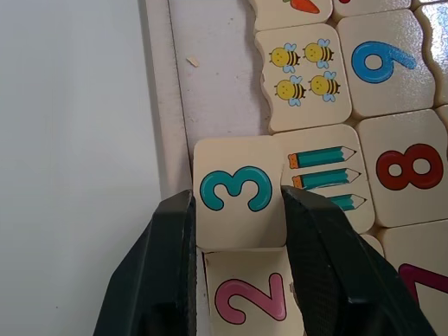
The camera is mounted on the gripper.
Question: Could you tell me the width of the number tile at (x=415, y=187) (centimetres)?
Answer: ~2.6 centimetres.

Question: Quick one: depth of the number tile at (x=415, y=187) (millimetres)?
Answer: ~108 millimetres.

